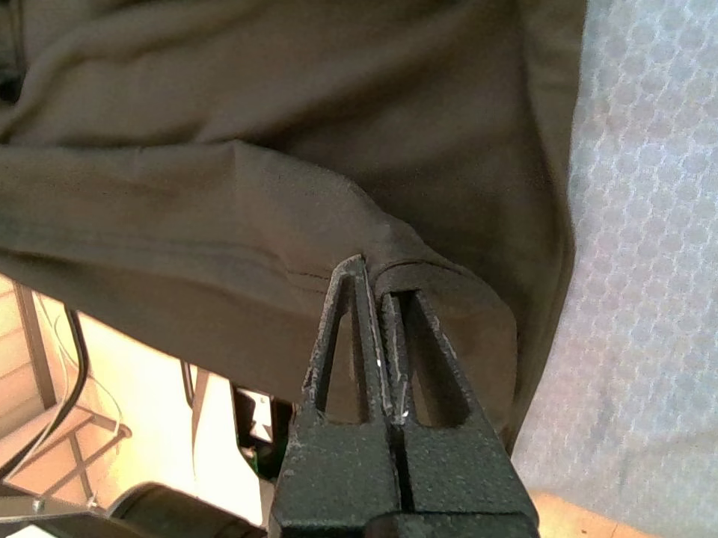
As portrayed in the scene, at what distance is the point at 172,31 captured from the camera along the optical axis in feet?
0.715

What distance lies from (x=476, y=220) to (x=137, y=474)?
1.666 m

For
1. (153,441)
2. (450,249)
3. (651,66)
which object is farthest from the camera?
(153,441)

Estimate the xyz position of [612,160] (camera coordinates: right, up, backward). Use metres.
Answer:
(0.090, 0.039, -0.177)

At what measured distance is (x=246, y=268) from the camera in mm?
224

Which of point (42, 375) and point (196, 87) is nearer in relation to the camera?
point (196, 87)

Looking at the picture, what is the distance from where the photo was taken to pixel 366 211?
0.552 feet

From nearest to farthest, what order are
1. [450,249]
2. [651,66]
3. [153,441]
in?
[651,66], [450,249], [153,441]

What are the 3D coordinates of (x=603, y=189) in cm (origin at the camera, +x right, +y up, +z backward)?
(8.9, 2.9, -18.0)

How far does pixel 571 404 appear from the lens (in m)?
0.220

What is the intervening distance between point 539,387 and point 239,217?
0.517 ft

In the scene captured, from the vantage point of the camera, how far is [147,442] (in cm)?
143.8

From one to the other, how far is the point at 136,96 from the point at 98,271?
10.9 cm

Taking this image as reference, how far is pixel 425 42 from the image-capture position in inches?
7.12

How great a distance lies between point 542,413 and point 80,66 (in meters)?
0.283

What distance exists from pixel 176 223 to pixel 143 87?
6.6 centimetres

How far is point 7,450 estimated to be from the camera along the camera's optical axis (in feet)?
4.560

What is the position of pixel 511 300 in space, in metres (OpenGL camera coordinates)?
(0.063, -0.013, -0.205)

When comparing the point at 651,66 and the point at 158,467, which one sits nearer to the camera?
the point at 651,66

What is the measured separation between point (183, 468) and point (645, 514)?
55.82 inches

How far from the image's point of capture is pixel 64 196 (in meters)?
0.257

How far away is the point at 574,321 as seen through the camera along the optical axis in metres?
0.201
